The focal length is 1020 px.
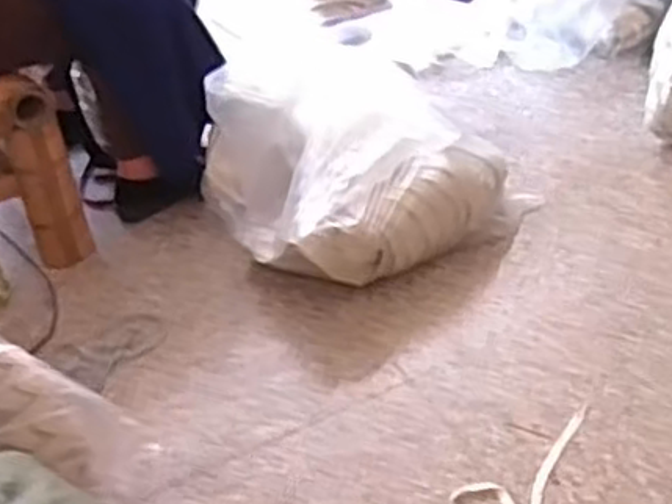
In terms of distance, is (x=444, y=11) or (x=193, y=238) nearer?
(x=193, y=238)

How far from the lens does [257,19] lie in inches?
84.30

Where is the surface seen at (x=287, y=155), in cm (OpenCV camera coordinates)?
(-7.4, -14.7, 155.1)

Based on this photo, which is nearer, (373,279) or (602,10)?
(373,279)

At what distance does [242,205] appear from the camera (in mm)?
1627

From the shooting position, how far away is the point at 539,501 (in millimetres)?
1150

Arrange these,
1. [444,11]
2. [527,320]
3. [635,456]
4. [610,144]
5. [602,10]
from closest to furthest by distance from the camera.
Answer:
[635,456], [527,320], [610,144], [602,10], [444,11]

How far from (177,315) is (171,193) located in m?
0.306

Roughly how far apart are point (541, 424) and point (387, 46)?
107.6 centimetres

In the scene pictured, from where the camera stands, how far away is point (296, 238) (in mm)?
1400

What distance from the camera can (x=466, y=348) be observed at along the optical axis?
137.2 centimetres

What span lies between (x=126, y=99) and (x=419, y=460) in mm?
816

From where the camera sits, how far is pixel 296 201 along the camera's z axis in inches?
57.01

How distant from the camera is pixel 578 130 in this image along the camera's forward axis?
1821mm

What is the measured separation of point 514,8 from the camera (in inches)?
79.99

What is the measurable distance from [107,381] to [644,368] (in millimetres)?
712

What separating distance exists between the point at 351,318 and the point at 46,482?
0.638 meters

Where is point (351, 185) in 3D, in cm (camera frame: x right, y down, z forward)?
(2.2, -9.5, 144.6)

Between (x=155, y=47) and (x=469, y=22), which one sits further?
(x=469, y=22)

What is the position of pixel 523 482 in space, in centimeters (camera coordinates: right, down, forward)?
(21.7, 26.7, 117.5)

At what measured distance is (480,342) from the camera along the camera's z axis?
1.374 meters

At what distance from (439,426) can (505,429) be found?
8.1 centimetres

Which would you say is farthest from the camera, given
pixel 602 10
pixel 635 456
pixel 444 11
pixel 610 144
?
pixel 444 11
